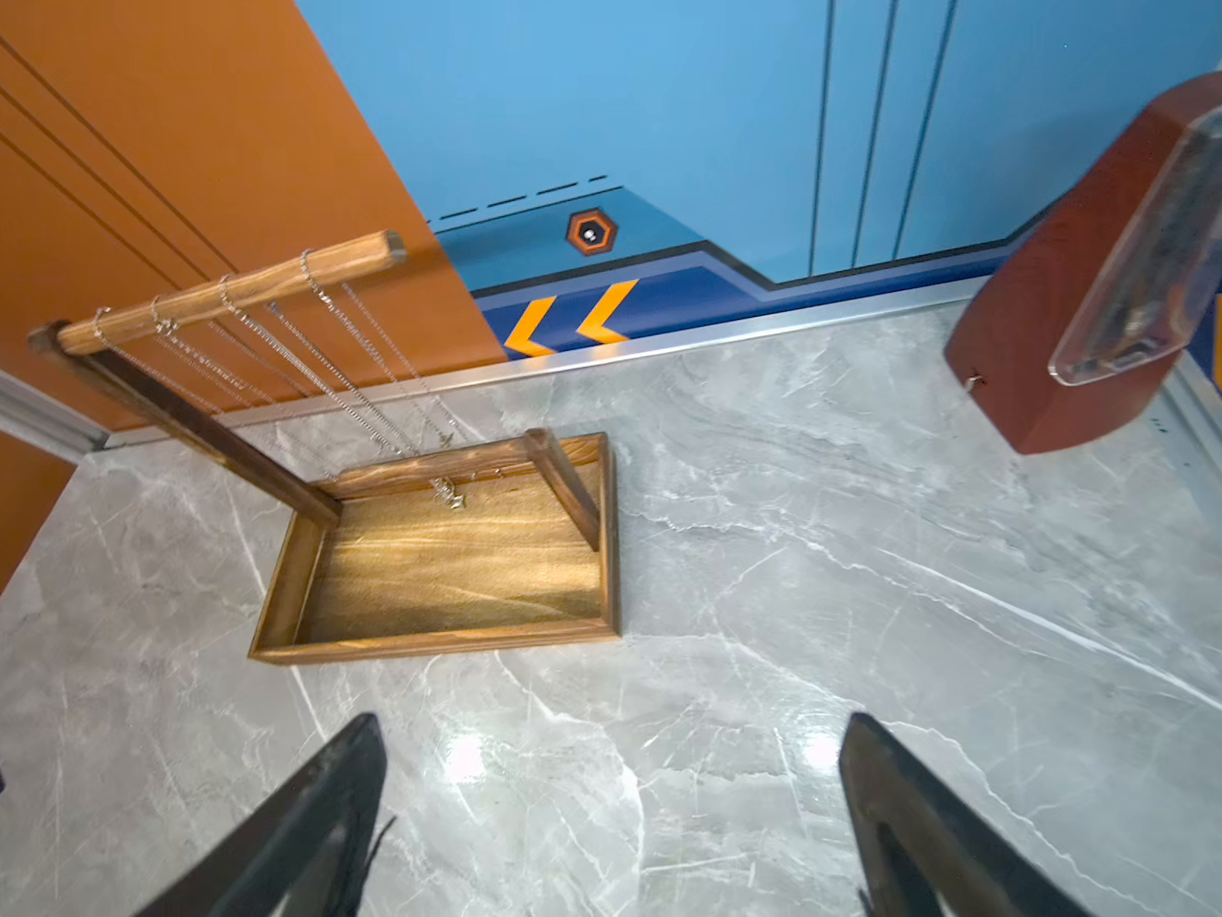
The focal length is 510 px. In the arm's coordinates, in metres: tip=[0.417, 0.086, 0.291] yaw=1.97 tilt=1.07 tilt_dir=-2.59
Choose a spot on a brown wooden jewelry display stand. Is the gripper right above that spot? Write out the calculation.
Brown wooden jewelry display stand: pixel (401, 575)
Spot straight below the gripper: (728, 792)
Error right in the picture ≈ -0.269 m
Error up in the picture ≈ 0.152 m
Picture right, in the arm's axes = (cos(yaw), sin(yaw)) = (cos(1.97), sin(1.97)) = (-0.389, 0.921)
Picture up, in the arm's axes = (-sin(yaw), cos(yaw)) = (-0.921, -0.389)
Move = error right × picture right + error up × picture up = -0.269 × (-0.389, 0.921) + 0.152 × (-0.921, -0.389) = (-0.035, -0.307) m
New position = tip + move = (0.417, 0.086) + (-0.035, -0.307) = (0.382, -0.221) m
Distance to move = √((-0.035)² + (-0.307)²) = 0.309 m
Lined up (within 0.02 m)? 0.309 ≥ 0.02, so no
